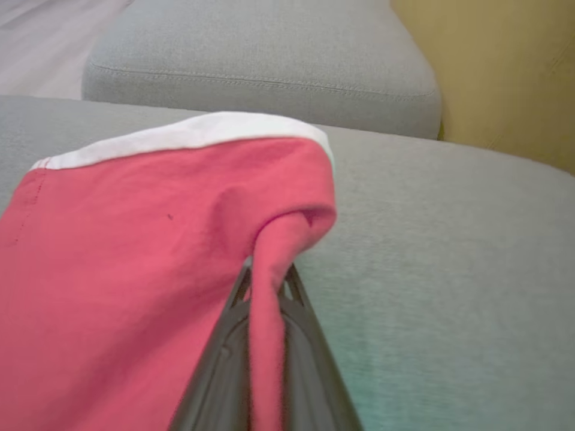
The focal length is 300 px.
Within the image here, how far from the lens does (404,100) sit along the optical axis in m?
0.45

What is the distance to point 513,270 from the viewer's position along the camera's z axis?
7.68 inches

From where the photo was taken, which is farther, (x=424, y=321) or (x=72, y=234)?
(x=424, y=321)

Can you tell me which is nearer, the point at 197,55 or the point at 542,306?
the point at 542,306

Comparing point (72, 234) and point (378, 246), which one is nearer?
point (72, 234)

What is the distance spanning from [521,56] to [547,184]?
0.612ft

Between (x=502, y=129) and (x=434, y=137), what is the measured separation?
91 millimetres

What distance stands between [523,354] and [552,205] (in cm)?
16.4

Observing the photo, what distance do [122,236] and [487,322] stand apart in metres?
0.20

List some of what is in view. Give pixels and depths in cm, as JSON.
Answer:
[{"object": "yellow backrest", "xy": [527, 78], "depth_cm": 37.4}]

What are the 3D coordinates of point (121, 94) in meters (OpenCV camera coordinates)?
(-0.232, -0.170, 0.407)

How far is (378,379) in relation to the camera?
13.5cm

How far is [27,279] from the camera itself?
0.12 metres

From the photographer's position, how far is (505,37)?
1.315 feet

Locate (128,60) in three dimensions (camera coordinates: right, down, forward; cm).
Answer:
(-21.9, -21.4, 40.4)

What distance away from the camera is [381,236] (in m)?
0.19

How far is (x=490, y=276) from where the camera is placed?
18.8cm

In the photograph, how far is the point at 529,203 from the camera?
253 millimetres
